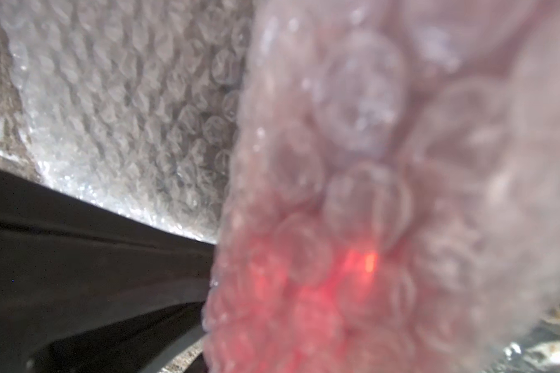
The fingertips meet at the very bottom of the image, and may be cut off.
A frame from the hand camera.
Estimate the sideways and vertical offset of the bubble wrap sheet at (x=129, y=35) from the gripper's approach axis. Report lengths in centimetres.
6.1 centimetres to the left, then 9.4 centimetres up
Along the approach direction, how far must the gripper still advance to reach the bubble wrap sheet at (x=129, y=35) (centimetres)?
about 4.7 centimetres
